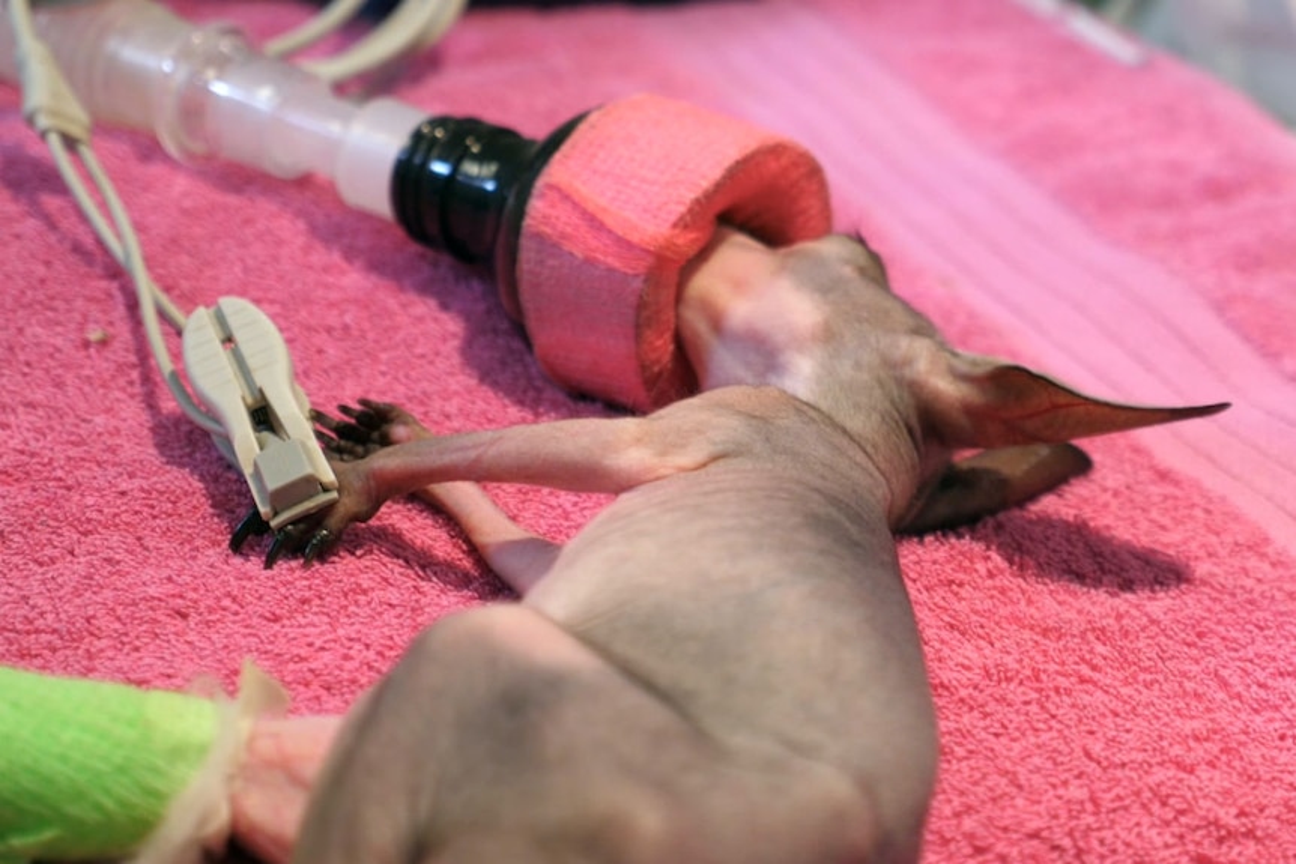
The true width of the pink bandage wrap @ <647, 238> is 0.06 meters.
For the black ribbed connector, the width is 0.04 meters.
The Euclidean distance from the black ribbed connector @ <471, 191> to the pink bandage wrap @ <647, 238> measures 0.05 meters.
